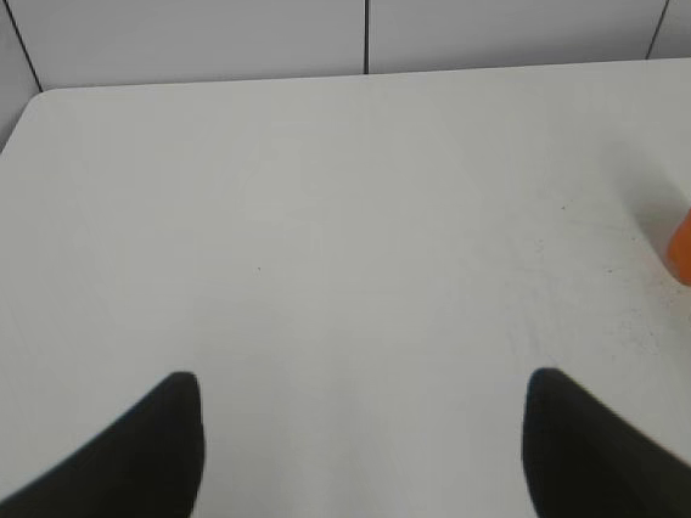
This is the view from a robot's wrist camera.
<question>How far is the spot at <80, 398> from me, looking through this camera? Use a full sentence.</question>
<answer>The scene depth at the spot at <80, 398> is 408 mm.</answer>
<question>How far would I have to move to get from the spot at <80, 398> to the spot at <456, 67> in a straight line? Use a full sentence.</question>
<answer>As the crow flies, the spot at <80, 398> to the spot at <456, 67> is 588 mm.</answer>
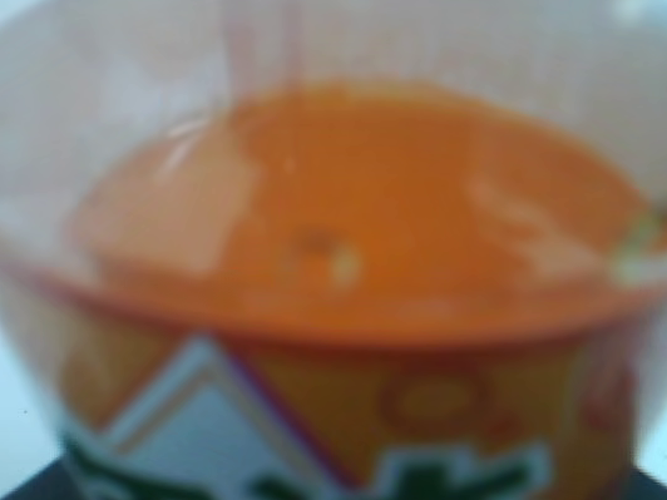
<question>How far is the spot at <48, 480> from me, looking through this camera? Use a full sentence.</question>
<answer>The scene depth at the spot at <48, 480> is 81 mm.</answer>
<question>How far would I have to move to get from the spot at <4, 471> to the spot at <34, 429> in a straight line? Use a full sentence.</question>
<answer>As the crow flies, the spot at <4, 471> to the spot at <34, 429> is 14 mm.</answer>
